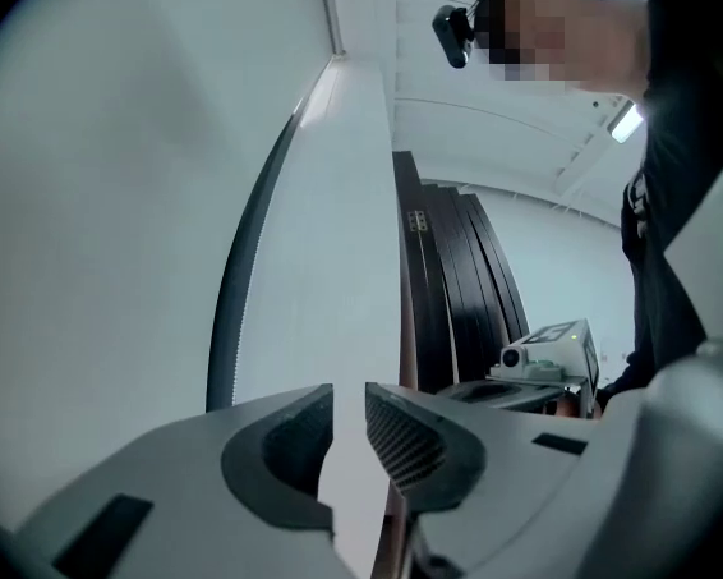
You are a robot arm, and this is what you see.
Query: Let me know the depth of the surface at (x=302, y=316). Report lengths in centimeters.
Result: approximately 27.9 cm
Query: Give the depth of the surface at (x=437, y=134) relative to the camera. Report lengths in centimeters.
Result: approximately 125.9 cm
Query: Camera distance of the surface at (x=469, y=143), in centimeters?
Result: approximately 127.2 cm
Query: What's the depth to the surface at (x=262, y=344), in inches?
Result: approximately 10.4 in
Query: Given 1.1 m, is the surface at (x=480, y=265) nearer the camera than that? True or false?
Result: true
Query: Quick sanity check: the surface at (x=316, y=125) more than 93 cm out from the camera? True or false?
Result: false
